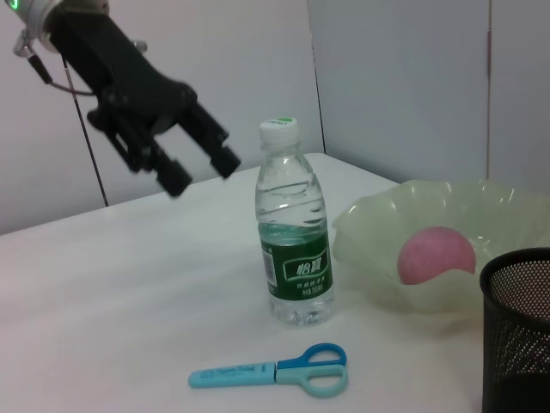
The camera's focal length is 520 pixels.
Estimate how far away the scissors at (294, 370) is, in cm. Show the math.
True size ≈ 11.3 cm
Edges: (203, 370), (346, 370)
Size in pixels = 346 - 203 = 143 px
Distance = focal length × true size / size in pixels = 520 × 11.3 / 143 = 41.1 cm
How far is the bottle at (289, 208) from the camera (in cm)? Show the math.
True size ≈ 18.2 cm
Edges: (278, 119), (305, 324)
Size in pixels = √((305 - 278)² + (324 - 119)²) = 207 px
Distance = focal length × true size / size in pixels = 520 × 18.2 / 207 = 45.7 cm
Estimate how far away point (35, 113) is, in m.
0.765
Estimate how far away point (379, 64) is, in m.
0.752
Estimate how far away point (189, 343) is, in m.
0.462
